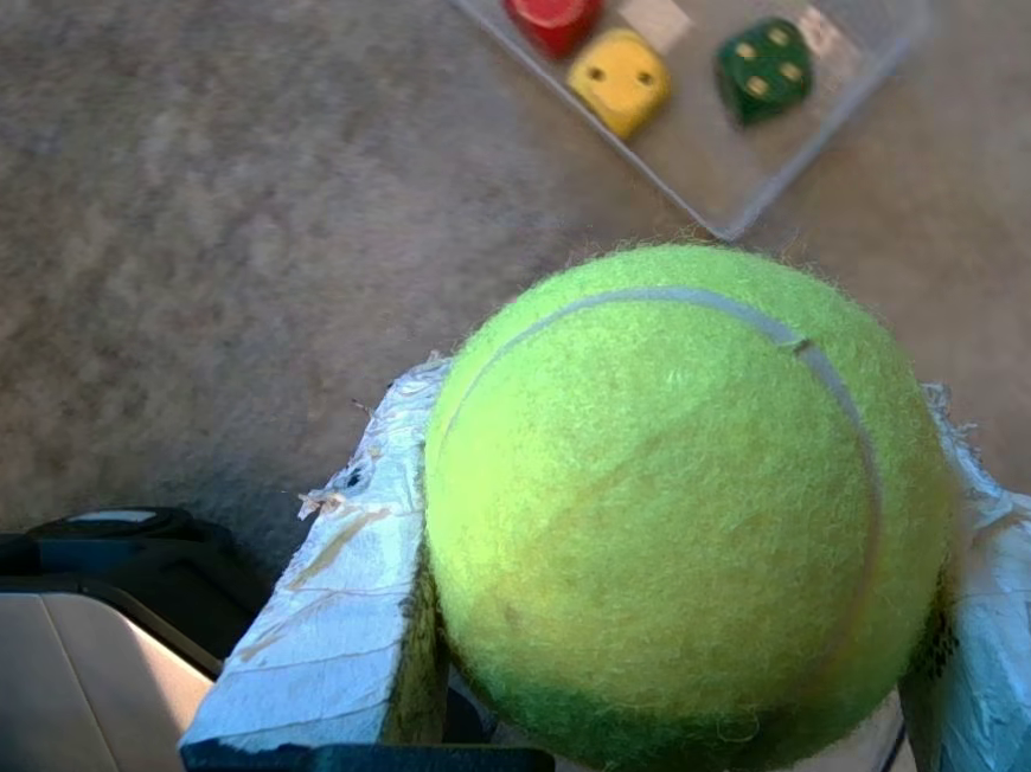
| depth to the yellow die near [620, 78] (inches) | 18.4 |
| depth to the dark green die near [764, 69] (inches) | 18.3 |
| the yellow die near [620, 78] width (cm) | 5.7 |
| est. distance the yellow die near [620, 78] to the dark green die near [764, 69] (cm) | 8.9 |
